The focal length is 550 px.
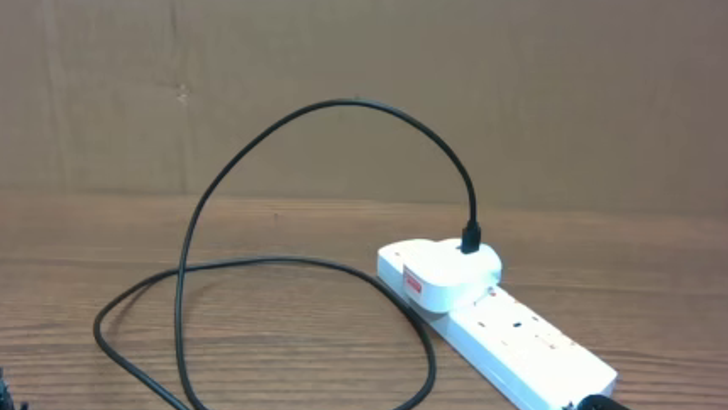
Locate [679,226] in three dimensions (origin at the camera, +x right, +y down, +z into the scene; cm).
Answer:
(33.3, 2.3, 61.7)

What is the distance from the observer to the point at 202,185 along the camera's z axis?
62.5cm

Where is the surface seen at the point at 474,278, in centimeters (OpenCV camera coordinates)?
(7.7, 5.2, 39.6)

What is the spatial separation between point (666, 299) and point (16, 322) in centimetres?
52.4

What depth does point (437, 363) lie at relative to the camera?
1.260 feet

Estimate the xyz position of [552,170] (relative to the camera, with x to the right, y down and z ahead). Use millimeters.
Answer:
(206, -38, 630)

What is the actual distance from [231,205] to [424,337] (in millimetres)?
291

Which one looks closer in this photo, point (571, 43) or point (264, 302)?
point (264, 302)

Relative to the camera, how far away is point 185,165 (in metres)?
0.616

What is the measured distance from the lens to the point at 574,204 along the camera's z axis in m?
0.647

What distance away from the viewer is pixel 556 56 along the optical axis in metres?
0.582

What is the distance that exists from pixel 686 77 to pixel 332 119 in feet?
1.189

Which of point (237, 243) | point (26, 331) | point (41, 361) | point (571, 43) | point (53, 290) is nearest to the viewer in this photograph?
point (41, 361)

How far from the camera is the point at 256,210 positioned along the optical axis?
23.44 inches

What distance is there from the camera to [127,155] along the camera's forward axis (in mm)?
609

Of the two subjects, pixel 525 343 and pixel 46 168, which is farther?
pixel 46 168

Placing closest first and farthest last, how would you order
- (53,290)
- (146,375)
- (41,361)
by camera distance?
(146,375)
(41,361)
(53,290)

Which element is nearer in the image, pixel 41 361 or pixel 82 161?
pixel 41 361

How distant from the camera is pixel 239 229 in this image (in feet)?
1.805

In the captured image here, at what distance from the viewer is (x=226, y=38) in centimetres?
56.4

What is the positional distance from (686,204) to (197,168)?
1.814ft

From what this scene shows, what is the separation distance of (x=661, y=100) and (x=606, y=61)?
7.4 cm

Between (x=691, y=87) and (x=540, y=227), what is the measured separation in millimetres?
209
